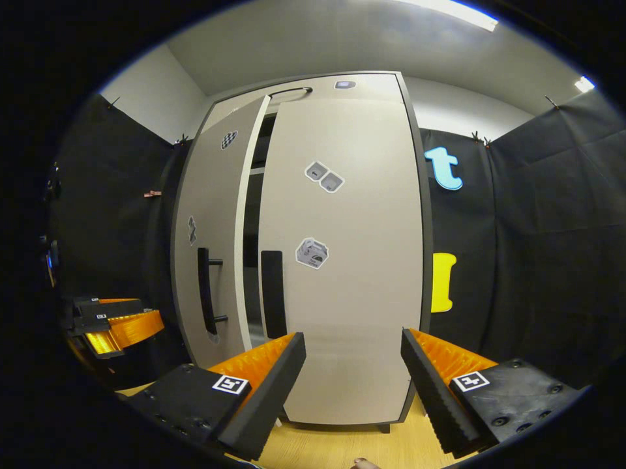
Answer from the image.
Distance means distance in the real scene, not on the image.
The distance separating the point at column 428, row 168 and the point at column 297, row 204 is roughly 80 centimeters.
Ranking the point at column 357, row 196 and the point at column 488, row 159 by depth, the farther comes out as the point at column 488, row 159.
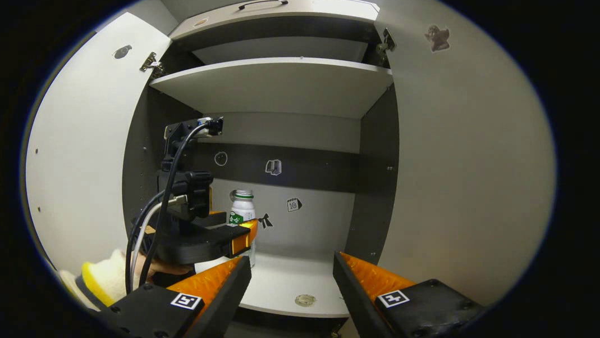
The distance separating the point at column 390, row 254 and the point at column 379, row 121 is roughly 26 centimeters.
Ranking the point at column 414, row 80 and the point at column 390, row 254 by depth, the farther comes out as the point at column 390, row 254.
